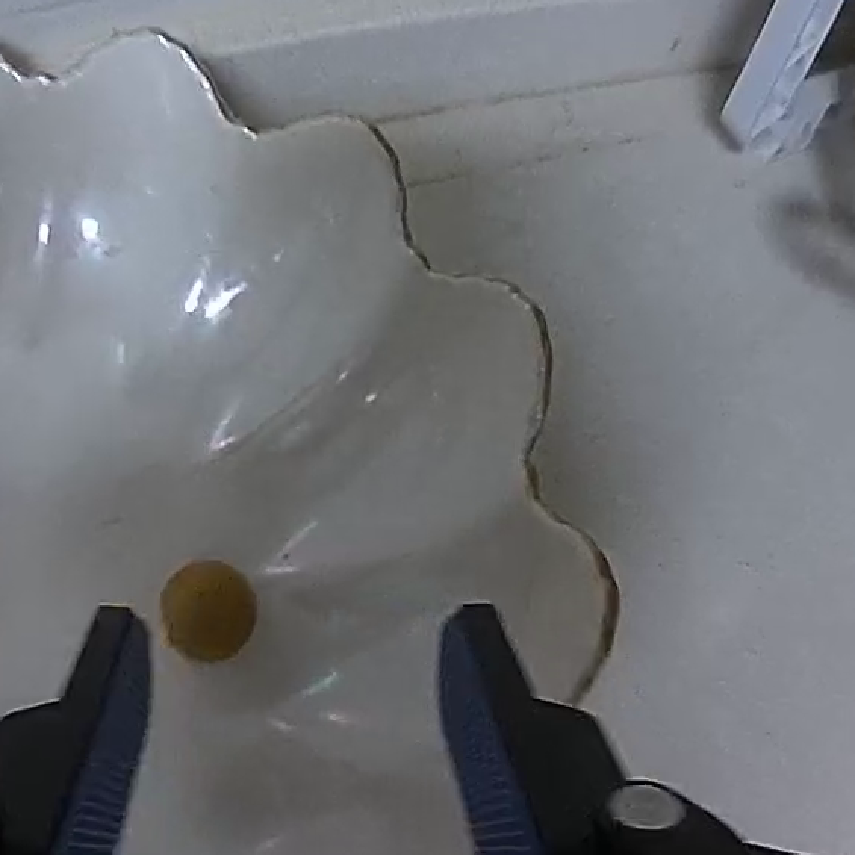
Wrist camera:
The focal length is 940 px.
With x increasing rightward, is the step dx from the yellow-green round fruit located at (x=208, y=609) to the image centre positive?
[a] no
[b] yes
[b] yes
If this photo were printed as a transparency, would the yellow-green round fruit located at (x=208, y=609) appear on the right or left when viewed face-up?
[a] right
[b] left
[b] left
